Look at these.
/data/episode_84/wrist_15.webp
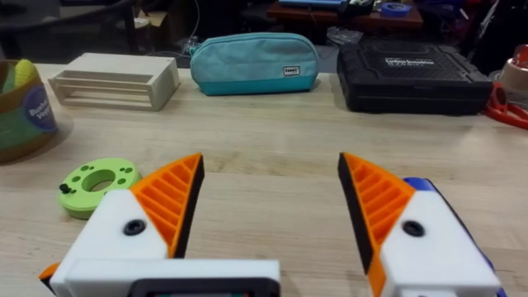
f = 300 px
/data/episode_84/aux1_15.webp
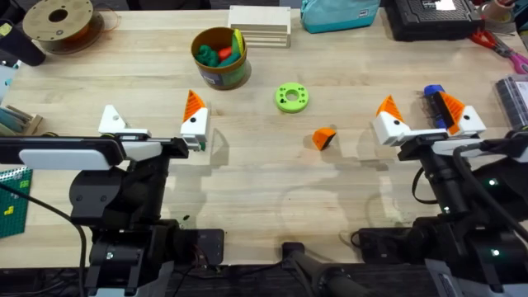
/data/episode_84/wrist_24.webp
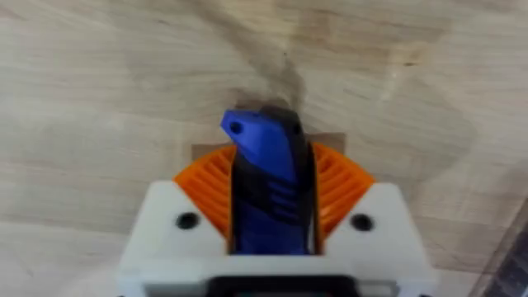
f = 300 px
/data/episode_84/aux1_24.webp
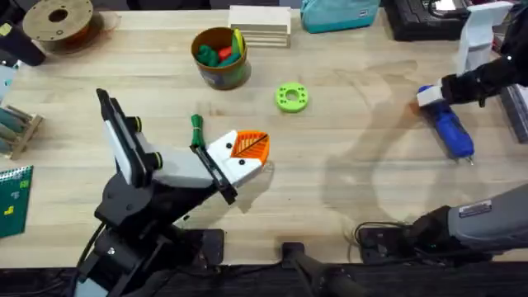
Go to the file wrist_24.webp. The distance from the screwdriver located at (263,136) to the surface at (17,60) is 6.0 in.
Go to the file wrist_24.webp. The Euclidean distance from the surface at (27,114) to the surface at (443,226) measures 11.8 in.
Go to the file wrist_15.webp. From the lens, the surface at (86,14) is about 40.9 in away.
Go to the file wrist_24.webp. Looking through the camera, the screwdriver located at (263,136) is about 6.5 in away.
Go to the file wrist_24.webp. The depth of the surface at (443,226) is 9.1 in.
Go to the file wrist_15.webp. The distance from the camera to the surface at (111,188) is 14.1 in.
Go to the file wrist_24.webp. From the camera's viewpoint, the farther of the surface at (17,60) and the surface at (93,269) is the surface at (93,269).
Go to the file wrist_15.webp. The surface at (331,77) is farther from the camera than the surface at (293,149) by 7.1 in.
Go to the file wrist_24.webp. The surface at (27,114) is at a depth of 7.4 in.
